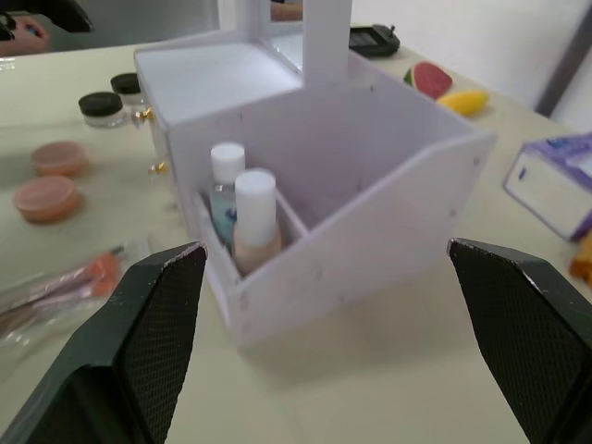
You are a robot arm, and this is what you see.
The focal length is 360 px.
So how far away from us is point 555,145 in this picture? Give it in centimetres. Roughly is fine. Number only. 38
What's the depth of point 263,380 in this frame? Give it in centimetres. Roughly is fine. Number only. 25
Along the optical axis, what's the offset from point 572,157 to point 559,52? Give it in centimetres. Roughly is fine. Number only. 30
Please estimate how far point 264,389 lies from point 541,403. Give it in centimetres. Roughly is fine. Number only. 21
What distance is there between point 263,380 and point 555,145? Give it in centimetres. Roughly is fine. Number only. 37
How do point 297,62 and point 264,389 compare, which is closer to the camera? point 264,389
